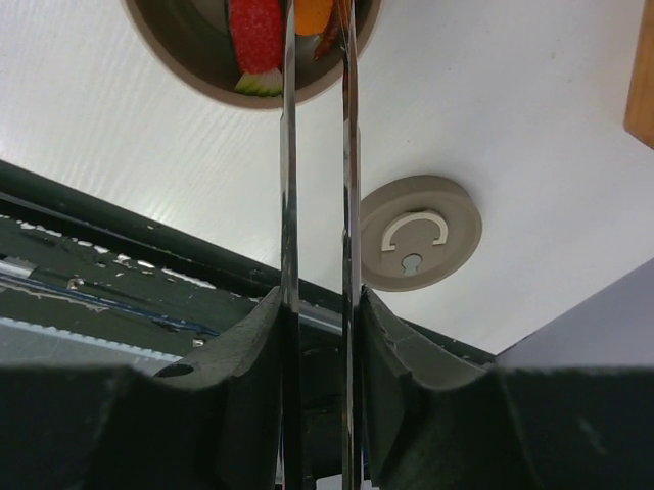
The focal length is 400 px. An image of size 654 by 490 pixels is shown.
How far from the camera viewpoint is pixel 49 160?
0.253 meters

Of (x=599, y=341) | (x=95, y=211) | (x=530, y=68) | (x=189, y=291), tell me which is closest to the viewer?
(x=530, y=68)

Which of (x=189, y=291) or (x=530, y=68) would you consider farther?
(x=189, y=291)

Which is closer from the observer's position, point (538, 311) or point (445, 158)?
point (445, 158)

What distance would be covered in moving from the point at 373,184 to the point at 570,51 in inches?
6.03

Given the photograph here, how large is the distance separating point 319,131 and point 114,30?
128 millimetres

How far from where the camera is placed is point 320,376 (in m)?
0.398

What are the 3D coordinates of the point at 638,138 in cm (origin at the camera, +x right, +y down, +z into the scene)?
(23.2, -8.0, 29.4)

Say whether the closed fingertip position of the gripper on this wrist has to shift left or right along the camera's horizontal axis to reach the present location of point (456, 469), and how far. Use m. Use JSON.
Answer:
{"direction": "right", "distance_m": 0.017}

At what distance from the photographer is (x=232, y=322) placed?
0.391m

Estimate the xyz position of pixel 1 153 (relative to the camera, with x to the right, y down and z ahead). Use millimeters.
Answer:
(-202, -58, 245)

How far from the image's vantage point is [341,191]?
305 mm

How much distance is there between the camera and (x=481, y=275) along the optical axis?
405 millimetres

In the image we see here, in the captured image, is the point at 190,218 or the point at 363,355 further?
the point at 190,218

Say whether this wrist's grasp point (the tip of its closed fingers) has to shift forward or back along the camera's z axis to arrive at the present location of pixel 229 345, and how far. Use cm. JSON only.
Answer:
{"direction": "back", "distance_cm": 6.1}

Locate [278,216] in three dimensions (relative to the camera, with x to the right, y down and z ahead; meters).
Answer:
(-0.038, -0.023, 0.314)

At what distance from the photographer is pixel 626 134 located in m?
0.307

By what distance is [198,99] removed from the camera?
0.241m

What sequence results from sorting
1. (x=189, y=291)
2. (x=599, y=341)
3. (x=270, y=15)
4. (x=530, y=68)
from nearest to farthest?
(x=270, y=15) < (x=530, y=68) < (x=189, y=291) < (x=599, y=341)

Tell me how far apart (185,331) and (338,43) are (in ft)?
0.974

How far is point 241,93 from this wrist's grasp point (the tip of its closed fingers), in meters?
0.119

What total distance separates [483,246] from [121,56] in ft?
1.059

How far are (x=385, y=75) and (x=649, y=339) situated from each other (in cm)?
46.2

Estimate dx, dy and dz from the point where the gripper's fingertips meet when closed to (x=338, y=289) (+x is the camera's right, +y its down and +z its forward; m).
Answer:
(0.013, 0.025, 0.235)

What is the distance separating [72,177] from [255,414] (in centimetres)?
25.9

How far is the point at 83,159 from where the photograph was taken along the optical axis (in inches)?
10.06

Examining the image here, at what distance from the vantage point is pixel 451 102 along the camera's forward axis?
0.267 metres
